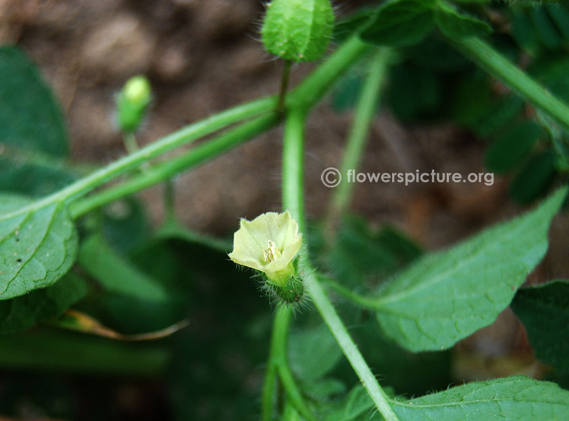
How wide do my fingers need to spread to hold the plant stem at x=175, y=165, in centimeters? 0.2 centimeters
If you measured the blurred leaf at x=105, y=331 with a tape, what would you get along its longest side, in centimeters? 1.8 centimeters
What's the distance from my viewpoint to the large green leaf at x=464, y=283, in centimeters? 10.5 centimeters
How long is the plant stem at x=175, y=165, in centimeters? 3.2 centimeters
